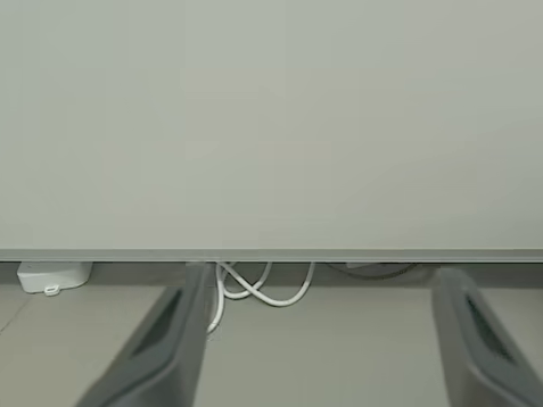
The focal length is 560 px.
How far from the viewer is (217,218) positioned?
2.294 ft

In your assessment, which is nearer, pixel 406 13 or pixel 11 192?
pixel 406 13

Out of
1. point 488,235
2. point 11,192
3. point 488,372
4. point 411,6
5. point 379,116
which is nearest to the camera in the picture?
point 488,372

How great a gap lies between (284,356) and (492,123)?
35.7 centimetres

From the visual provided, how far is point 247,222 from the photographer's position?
2.275 feet

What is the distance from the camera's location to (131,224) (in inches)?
28.61

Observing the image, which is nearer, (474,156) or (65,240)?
(474,156)

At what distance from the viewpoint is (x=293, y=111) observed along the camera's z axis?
0.603 m

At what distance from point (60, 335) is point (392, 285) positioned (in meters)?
0.443

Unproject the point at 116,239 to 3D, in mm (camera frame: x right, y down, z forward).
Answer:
(-202, 48, 746)

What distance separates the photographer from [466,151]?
1.939 feet

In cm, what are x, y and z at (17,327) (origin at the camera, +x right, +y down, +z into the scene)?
(-34.0, 16.8, 76.3)

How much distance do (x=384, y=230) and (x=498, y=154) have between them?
16.0 cm

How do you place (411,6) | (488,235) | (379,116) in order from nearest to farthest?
(411,6), (379,116), (488,235)

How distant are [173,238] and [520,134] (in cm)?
43.5

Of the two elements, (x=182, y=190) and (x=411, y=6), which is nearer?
(x=411, y=6)

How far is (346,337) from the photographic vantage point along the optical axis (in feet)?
2.205

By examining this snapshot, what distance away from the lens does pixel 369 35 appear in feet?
1.787

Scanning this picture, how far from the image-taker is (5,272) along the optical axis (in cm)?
87.7

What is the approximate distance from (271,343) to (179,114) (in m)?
0.292

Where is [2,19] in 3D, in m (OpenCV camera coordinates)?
(-0.272, -0.185, 0.604)

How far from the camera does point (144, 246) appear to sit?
746 millimetres

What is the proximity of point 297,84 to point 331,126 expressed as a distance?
58 millimetres
